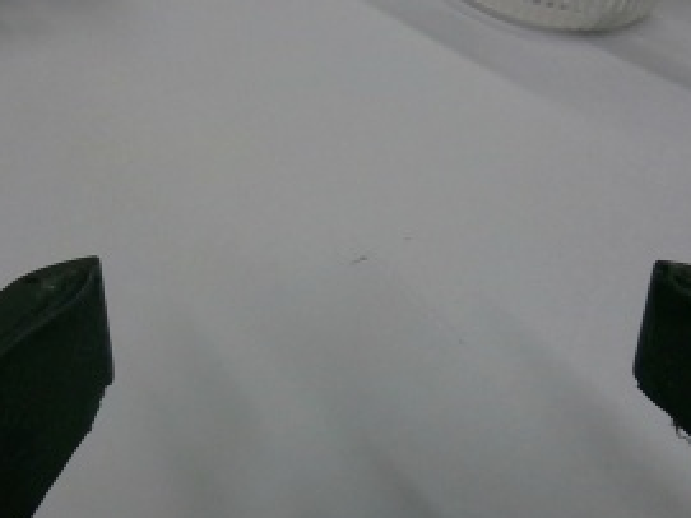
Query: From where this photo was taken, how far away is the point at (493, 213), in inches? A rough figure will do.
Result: 8 inches.
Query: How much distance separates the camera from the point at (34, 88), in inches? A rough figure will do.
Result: 9 inches.
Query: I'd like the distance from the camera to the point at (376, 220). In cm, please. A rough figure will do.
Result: 19 centimetres.
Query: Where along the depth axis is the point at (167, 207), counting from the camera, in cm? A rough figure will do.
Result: 19 centimetres.
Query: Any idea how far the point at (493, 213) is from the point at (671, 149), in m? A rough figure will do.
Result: 0.09 metres.
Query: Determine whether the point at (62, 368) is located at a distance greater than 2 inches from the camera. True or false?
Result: True.
